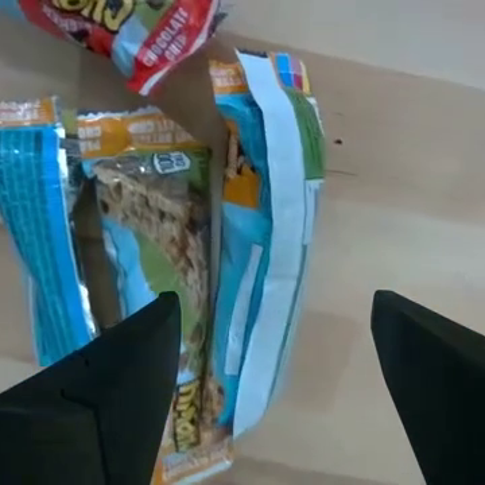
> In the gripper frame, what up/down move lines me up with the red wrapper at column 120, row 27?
The TCP, moving up or down in gripper coordinates to center on the red wrapper at column 120, row 27, needs to go 2.7 in up.
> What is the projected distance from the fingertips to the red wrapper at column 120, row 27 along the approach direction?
Moving straight along its axis, the tool tip reaches the level of the red wrapper at column 120, row 27 after 1.2 in.
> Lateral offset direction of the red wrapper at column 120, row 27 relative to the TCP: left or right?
Relative to my fingers, the red wrapper at column 120, row 27 is on my left.
